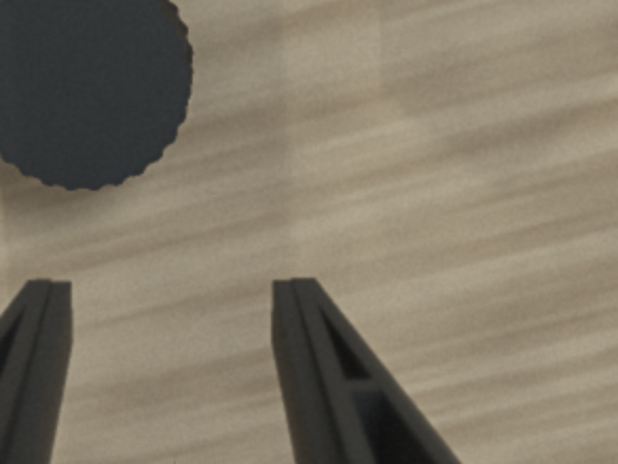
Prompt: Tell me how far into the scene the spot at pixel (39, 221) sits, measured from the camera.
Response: 9.4 inches

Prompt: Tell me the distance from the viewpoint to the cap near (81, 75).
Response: 8.1 inches

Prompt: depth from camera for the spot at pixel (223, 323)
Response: 9.9 inches

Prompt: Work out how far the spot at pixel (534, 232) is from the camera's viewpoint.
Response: 9.9 inches

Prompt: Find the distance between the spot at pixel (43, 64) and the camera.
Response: 8.0 inches

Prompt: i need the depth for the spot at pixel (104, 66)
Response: 8.1 inches

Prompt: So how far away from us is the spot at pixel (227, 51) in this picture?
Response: 9.1 inches

